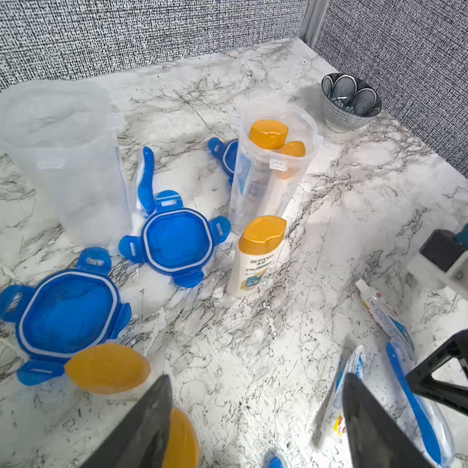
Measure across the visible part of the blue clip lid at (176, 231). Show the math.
Real size ≈ 8.3 cm
Opposite edges: (157, 270), (189, 208)
Size in the image = sqrt((189 - 157)^2 + (270 - 208)^2) = 70 px
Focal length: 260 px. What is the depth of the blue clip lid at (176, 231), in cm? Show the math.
Distance = focal length * real size / size in the image = 260 * 8.3 / 70 = 30.8 cm
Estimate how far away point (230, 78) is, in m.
0.502
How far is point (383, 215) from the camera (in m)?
0.414
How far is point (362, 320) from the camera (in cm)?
31.9
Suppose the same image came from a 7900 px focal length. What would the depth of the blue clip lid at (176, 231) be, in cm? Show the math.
Distance = focal length * real size / size in the image = 7900 * 8.3 / 70 = 936.7 cm
